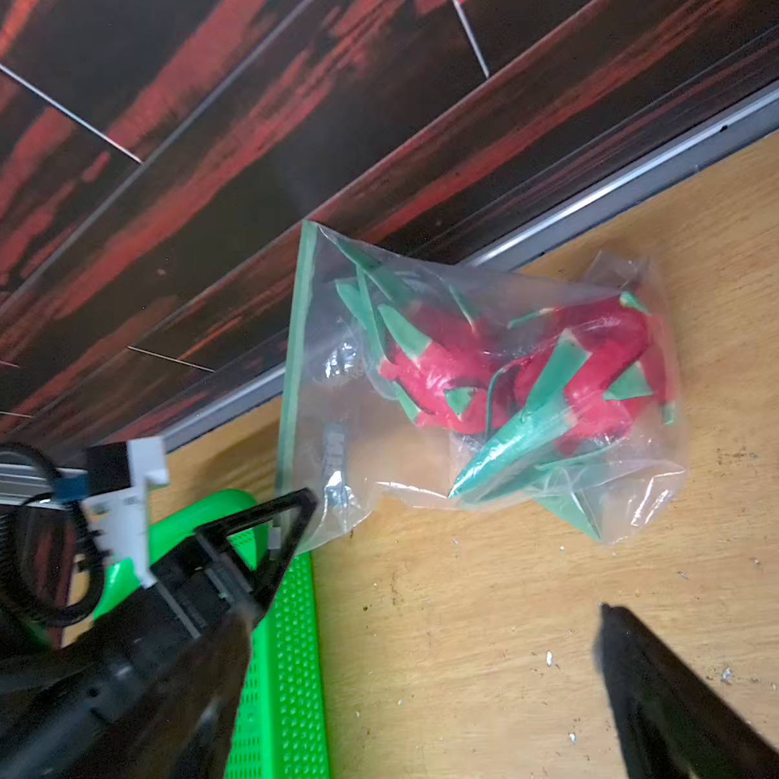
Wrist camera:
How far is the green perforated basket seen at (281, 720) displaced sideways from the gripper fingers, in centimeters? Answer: 10.4 cm left
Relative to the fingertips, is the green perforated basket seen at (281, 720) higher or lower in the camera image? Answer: lower
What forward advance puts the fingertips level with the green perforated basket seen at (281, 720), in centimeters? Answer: 13.1 cm
